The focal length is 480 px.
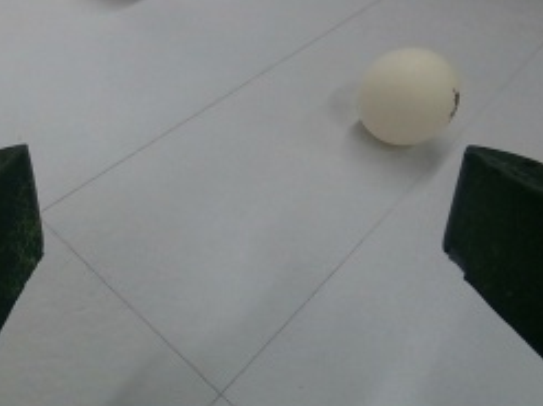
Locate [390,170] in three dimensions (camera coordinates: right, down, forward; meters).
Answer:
(0.049, -0.014, 0.209)

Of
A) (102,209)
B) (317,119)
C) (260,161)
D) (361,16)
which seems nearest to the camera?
(102,209)

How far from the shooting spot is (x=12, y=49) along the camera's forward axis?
0.227 meters

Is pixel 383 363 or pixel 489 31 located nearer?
pixel 383 363

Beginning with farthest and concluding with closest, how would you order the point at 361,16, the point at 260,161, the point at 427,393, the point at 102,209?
the point at 361,16 > the point at 260,161 > the point at 102,209 > the point at 427,393

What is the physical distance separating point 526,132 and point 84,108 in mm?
206

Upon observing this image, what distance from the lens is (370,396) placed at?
0.464ft

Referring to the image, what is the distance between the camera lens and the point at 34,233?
8.9 cm

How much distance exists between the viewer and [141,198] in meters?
0.176

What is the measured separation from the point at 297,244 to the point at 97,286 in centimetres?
7.1

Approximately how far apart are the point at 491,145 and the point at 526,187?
0.525 feet

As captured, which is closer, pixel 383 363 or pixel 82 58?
pixel 383 363

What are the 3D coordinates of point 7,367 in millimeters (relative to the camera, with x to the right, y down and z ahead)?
(-75, 47, 126)

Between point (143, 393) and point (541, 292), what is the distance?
100 millimetres

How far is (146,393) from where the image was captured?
0.129 m

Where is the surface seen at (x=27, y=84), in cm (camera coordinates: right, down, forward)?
(-11.3, -5.5, 21.0)

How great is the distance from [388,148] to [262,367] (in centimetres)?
11.9

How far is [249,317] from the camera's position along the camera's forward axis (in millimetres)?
151

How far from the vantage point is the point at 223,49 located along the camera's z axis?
252mm

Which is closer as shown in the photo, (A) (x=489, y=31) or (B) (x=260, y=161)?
(B) (x=260, y=161)

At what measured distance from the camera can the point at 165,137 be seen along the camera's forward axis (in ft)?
0.659

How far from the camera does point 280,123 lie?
0.218 m

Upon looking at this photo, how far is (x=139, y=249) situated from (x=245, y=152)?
6.5cm
